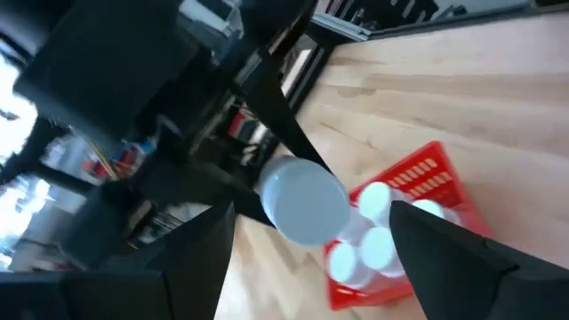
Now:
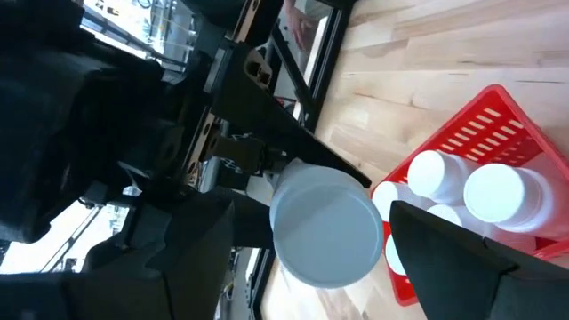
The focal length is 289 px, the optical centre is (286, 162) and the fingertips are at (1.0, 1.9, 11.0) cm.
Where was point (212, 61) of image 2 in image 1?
[246, 63]
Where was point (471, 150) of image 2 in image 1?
[411, 190]
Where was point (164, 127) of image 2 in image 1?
[203, 99]
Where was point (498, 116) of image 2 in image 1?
[435, 166]
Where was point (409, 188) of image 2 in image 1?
[357, 211]
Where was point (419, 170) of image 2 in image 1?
[369, 196]
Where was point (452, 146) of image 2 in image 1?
[397, 183]
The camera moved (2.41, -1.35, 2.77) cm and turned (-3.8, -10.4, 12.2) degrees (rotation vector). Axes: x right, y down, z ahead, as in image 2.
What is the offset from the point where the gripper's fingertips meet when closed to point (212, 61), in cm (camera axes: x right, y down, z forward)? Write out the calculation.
Match in image 1: (246, 63)
Lens distortion: small
Without the rotation = (246, 63) rotated by (3.8, 10.4, -12.2) degrees = (276, 48)
Shift in x = 276 − 212 = 64 px
Pixels from centre = 276 − 286 = -10 px
Depth = (focal length × move right − pixels from centre × move ahead) / shift = (289 × 2.41 − (-10) × 2.77) / 64 = (696.49 − (-27.7)) / 64 = 724.19 / 64 = 11.3 cm
Right of the camera = (x − centre x) × depth / focal length = (212 − 286) × 11.3 / 289 = -2.9 cm
Down from the camera = (y − centre y) × depth / focal length = (61 − 162) × 11.3 / 289 = -3.9 cm
From the fingertips = (right, down, depth) − fingertips = (-2.9, -3.9, 11.3) − (1.0, 1.9, 11.0) = (-3.9, -5.8, 0.3) cm
Between the fingers? no
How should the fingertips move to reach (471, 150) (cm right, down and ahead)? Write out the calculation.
Match in image 1: (411, 190)
Lens distortion: small
Without the rotation = (411, 190) rotated by (3.8, 10.4, -12.2) degrees = (480, 137)
Shift in y = 137 − 150 = -13 px
Pixels from centre = 137 − 162 = -25 px
Depth = (focal length × move down − pixels from centre × move ahead) / shift = (289 × (-1.35) − (-25) × 2.77) / (-13) = (-390.15 − (-69.25)) / (-13) = -320.9 / (-13) = 24.7 cm
Right of the camera ≈ 16.0 cm
Down from the camera ≈ -1.1 cm
From the fingertips = (right, down, depth) − fingertips = (16.0, -1.1, 24.7) − (1.0, 1.9, 11.0) = (15.0, -3.0, 13.7) cm
Between the fingers? no
